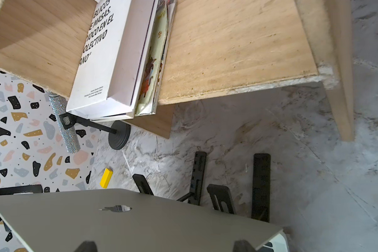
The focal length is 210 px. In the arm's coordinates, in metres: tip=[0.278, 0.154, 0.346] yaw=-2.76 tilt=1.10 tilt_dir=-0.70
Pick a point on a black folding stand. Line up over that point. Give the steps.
Black folding stand: at (260, 185)
Going straight down, the gripper lands at: (289, 245)
Error right in the picture ≈ -0.064 m
Error up in the picture ≈ 0.088 m
Picture right, in the arm's axes = (cos(yaw), sin(yaw)) = (cos(-2.76), sin(-2.76)) = (-0.928, -0.372)
Picture up, in the arm's axes = (-sin(yaw), cos(yaw)) = (0.372, -0.928)
Move = error right * picture right + error up * picture up = -0.064 * (-0.928, -0.372) + 0.088 * (0.372, -0.928) = (0.092, -0.058) m
New position = tip + move = (0.278, 0.154) + (0.092, -0.058) = (0.370, 0.096) m
Distance to move = sqrt(0.092^2 + (-0.058)^2) = 0.109 m
Lined up already (within 0.02 m)? 0.109 >= 0.02, so no
